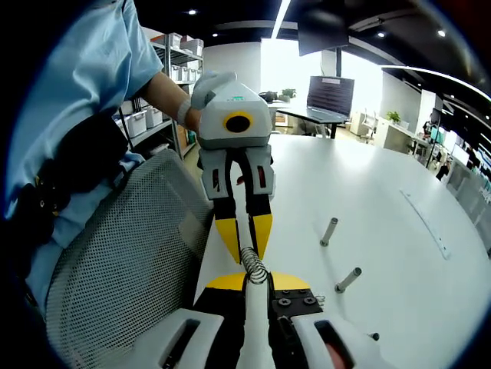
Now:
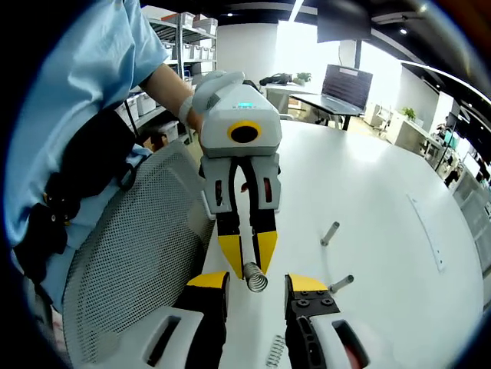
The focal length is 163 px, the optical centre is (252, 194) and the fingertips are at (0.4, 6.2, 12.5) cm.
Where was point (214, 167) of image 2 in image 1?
[211, 158]
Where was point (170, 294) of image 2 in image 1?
[166, 306]
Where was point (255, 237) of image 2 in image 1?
[252, 222]
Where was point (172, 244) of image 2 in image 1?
[165, 253]
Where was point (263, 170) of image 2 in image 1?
[257, 159]
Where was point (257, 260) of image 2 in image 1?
[254, 244]
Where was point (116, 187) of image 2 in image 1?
[108, 188]
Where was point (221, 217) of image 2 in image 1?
[218, 204]
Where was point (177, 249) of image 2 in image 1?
[171, 259]
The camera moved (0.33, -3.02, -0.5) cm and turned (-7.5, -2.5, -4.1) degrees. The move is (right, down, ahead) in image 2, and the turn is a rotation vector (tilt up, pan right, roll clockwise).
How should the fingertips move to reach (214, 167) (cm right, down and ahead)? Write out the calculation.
In image 1: (211, 158)
Lens distortion: small
Without the rotation = (211, 158) rotated by (7.5, 2.5, 4.1) degrees = (221, 133)
Parallax in y = 133 − 167 = -34 px
Pixels from centre = 133 − 194 = -61 px
Depth = (focal length × move down − pixels from centre × move ahead) ÷ parallax = (163 × (-3.02) − (-61) × (-0.5)) ÷ (-34) = (-492.26 − 30.5) ÷ (-34) = -522.76 ÷ (-34) = 15.4 cm
Right of the camera = (x − centre x) × depth ÷ focal length = (214 − 252) × 15.4 ÷ 163 = -3.6 cm
Down from the camera = (y − centre y) × depth ÷ focal length = (167 − 194) × 15.4 ÷ 163 = -2.6 cm
Offset = (right, down, depth) − fingertips = (-3.6, -2.6, 15.4) − (0.4, 6.2, 12.5) = (-4.0, -8.8, 2.9) cm
If I closed now, would that point be between the fingertips? no
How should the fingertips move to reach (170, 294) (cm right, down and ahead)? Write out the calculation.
In image 1: (166, 306)
Lens distortion: large, but it has little effect on this depth
Without the rotation = (166, 306) rotated by (7.5, 2.5, 4.1) degrees = (174, 270)
Parallax in y = 270 − 294 = -24 px
Pixels from centre = 270 − 194 = 76 px
Depth = (focal length × move down − pixels from centre × move ahead) ÷ parallax = (163 × (-3.02) − 76 × (-0.5)) ÷ (-24) = (-492.26 − (-38)) ÷ (-24) = -454.26 ÷ (-24) = 18.9 cm
Right of the camera ≈ -12.4 cm
Down from the camera ≈ 15.1 cm
Offset = (right, down, depth) − fingertips = (-12.4, 15.1, 18.9) − (0.4, 6.2, 12.5) = (-12.8, 8.9, 6.4) cm
If I closed now, would that point be between the fingertips? no
